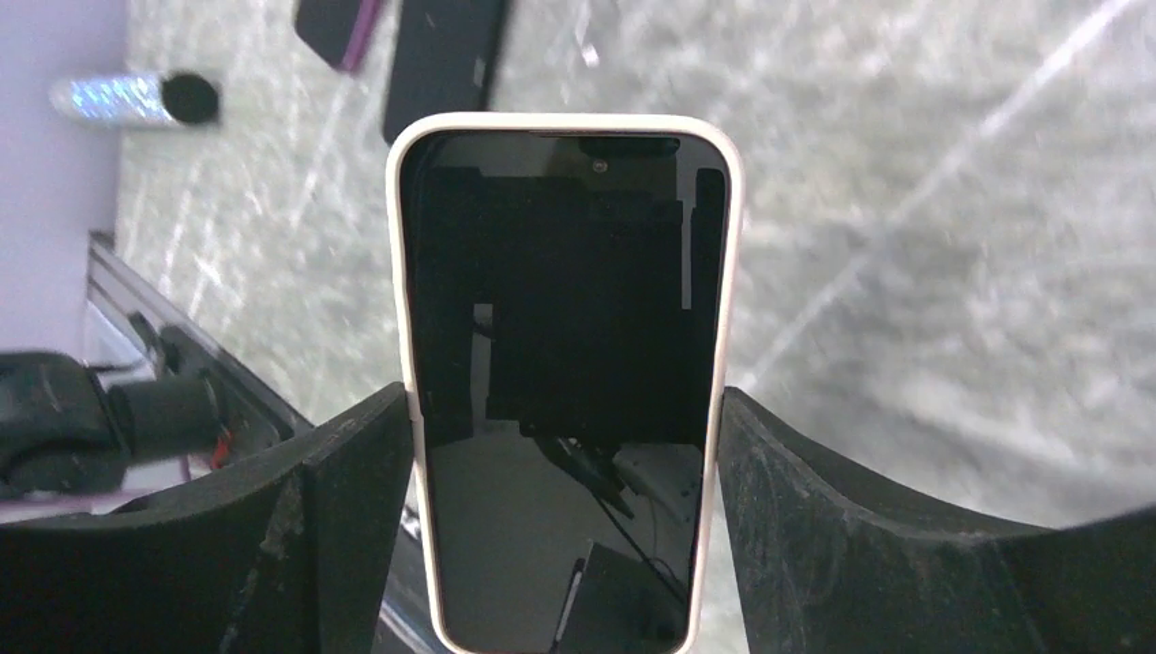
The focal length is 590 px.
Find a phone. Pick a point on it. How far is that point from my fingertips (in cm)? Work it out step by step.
Where the fingertips would meet: pixel (565, 398), depth ~ 14.9 cm
Phone: pixel (566, 342), depth ~ 13.3 cm
Ahead = object depth - fingertip depth = 13.3 - 14.9 = -1.6 cm
Right of the fingertips ~ 0.1 cm
Down from the fingertips ~ -1.5 cm
Straight-line distance = sqrt(ahead**2 + right**2 + down**2) = sqrt((-1.6)**2 + 0.1**2 + (-1.5)**2) = 2.2 cm
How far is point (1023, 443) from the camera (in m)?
0.174
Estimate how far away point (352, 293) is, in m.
0.356
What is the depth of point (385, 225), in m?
0.335
